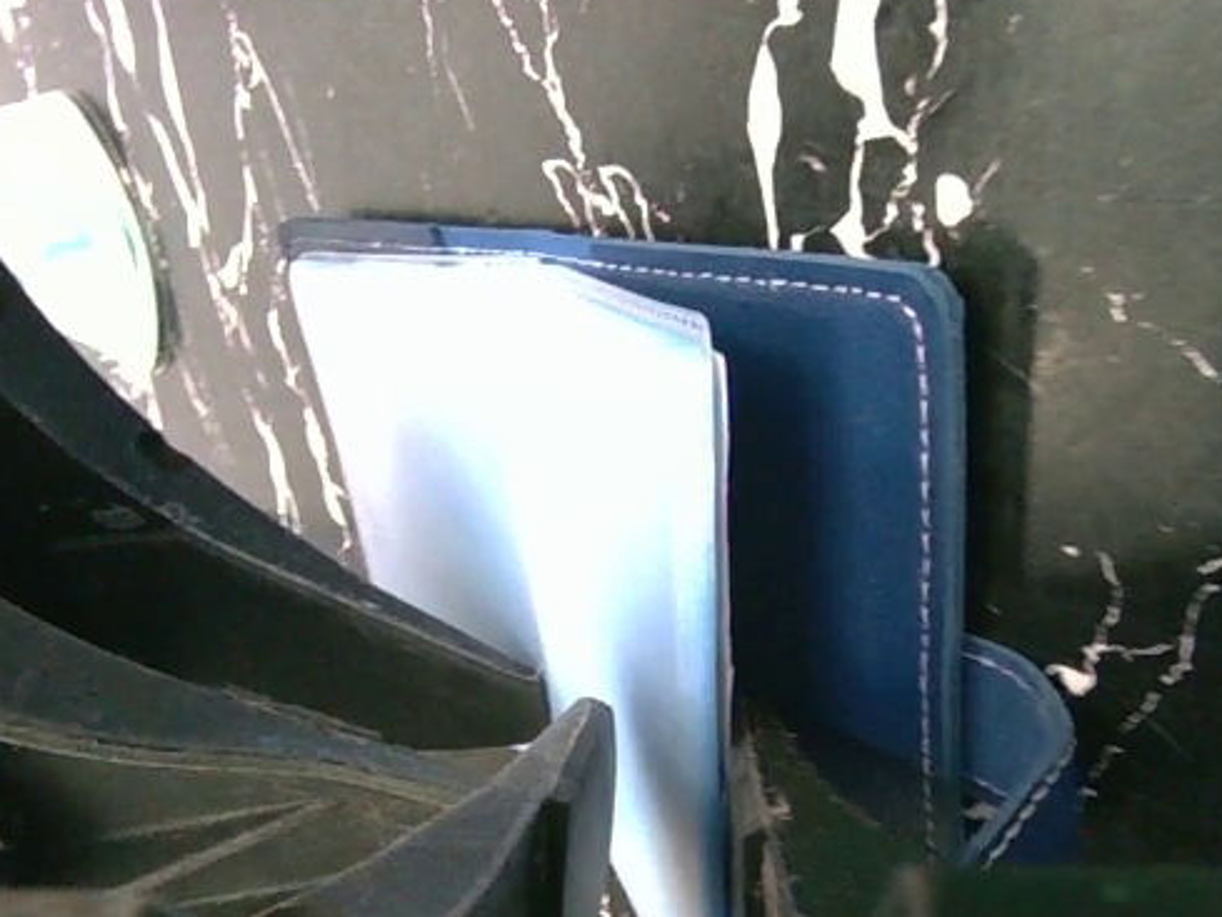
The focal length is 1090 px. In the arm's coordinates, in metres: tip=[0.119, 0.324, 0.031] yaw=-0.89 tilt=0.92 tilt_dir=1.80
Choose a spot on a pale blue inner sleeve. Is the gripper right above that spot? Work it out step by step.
Pale blue inner sleeve: pixel (533, 460)
Going straight down, the gripper lands at: (686, 708)
Error right in the image ≈ -0.045 m
Error up in the image ≈ 0.022 m
Image right, in the arm's axes = (cos(yaw), sin(yaw)) = (cos(-0.89), sin(-0.89)) = (0.629, -0.777)
Image up, in the arm's axes = (-sin(yaw), cos(yaw)) = (0.777, 0.629)
Move = error right * image right + error up * image up = -0.045 * (0.629, -0.777) + 0.022 * (0.777, 0.629) = (-0.011, 0.049) m
Goal = tip + move = (0.119, 0.324) + (-0.011, 0.049) = (0.108, 0.373) m
Length of the move = sqrt((-0.011)^2 + 0.049^2) = 0.050 m
Lined up (within 0.02 m)? 0.050 >= 0.02, so no
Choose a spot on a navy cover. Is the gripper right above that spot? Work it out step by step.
Navy cover: pixel (858, 483)
Going straight down, the gripper lands at: (686, 708)
Error right in the image ≈ 0.018 m
Error up in the image ≈ 0.038 m
Image right, in the arm's axes = (cos(yaw), sin(yaw)) = (cos(-0.89), sin(-0.89)) = (0.629, -0.777)
Image up, in the arm's axes = (-sin(yaw), cos(yaw)) = (0.777, 0.629)
Move = error right * image right + error up * image up = 0.018 * (0.629, -0.777) + 0.038 * (0.777, 0.629) = (0.041, 0.010) m
Goal = tip + move = (0.119, 0.324) + (0.041, 0.010) = (0.160, 0.334) m
Length of the move = sqrt(0.041^2 + 0.010^2) = 0.042 m
Lined up (within 0.02 m)? 0.042 >= 0.02, so no
